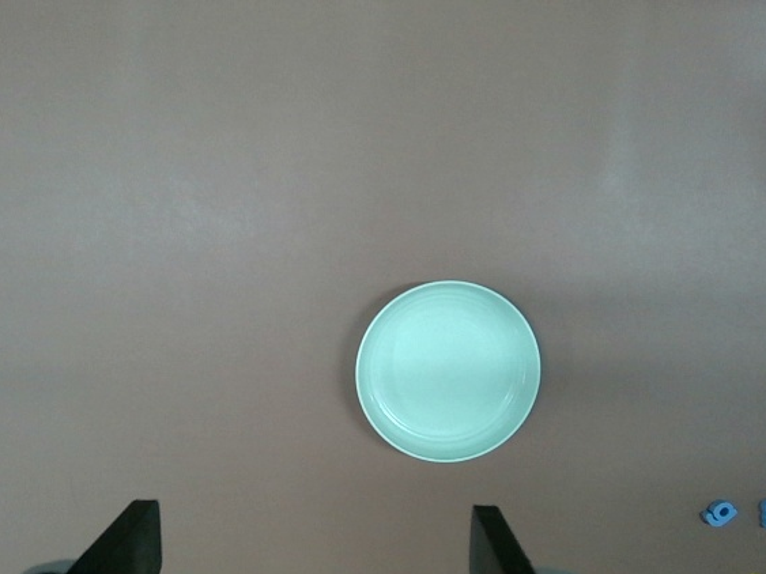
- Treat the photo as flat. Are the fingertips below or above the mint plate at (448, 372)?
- Below
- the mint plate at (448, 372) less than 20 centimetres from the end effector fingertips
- No
